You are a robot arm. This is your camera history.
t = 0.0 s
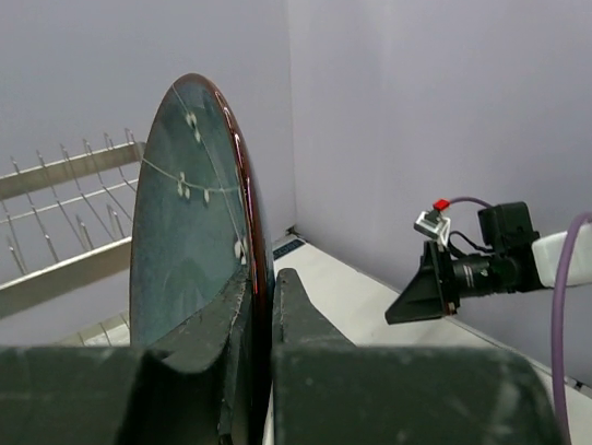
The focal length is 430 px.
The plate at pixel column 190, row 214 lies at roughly 220 mm from the camera.
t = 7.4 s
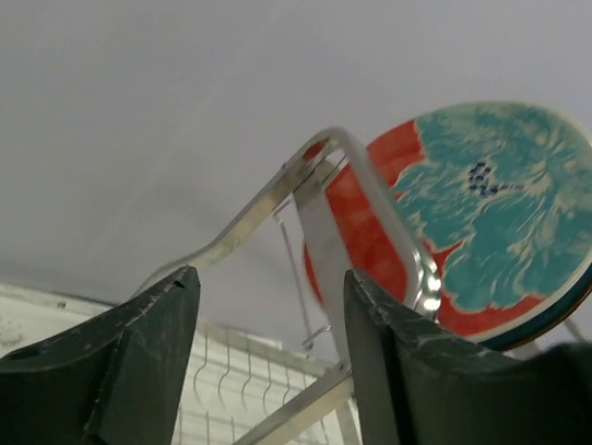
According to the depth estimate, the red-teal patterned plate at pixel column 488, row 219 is 292 mm from the camera.
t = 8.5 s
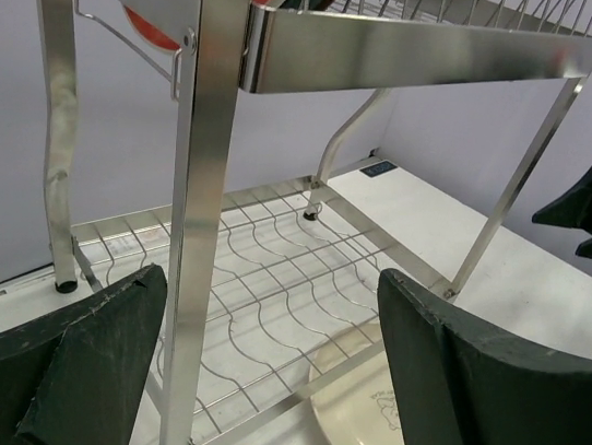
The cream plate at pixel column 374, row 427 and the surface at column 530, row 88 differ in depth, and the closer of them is the cream plate at pixel column 374, row 427.
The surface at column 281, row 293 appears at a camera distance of 556 mm.
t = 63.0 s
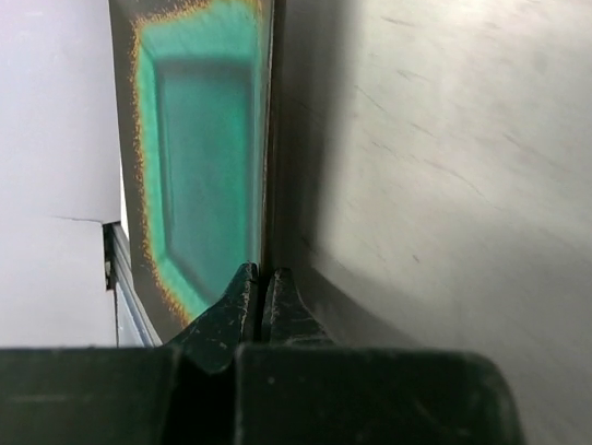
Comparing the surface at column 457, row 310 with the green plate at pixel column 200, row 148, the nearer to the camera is the surface at column 457, row 310.
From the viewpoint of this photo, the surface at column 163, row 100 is 227 mm away.
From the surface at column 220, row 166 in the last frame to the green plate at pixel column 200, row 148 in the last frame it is 22 mm.
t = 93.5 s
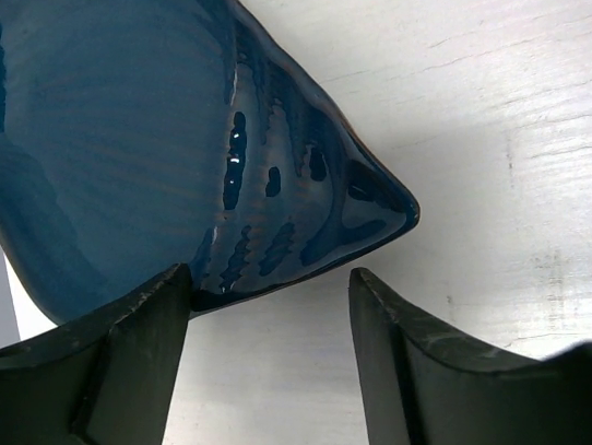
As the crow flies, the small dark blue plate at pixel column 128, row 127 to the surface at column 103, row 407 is 123 mm.
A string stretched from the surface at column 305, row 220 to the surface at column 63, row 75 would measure 124 mm.
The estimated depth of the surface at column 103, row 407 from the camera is 77 mm.
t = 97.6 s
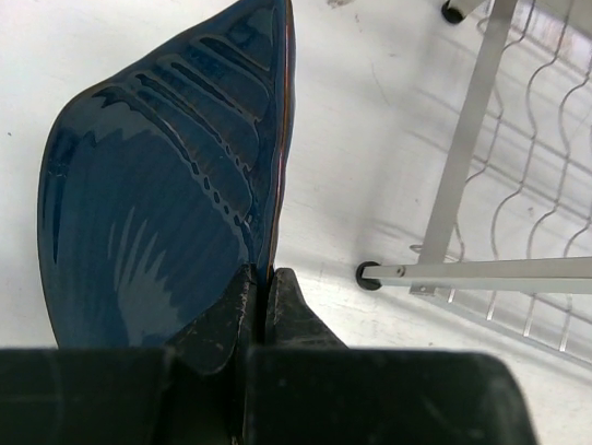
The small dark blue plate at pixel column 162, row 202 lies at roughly 155 mm from the camera.
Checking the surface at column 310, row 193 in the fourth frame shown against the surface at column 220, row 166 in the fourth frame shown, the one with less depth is the surface at column 310, row 193 in the fourth frame shown.
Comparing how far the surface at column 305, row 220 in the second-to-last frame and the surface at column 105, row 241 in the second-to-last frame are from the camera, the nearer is the surface at column 305, row 220 in the second-to-last frame.
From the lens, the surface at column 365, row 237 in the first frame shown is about 940 mm away.
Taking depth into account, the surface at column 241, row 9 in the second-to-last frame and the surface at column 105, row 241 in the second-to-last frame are 106 mm apart.
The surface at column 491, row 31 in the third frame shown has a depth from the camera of 230 mm.
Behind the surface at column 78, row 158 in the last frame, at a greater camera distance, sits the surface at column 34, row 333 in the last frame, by 101 mm.
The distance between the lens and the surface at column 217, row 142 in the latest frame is 142 mm.
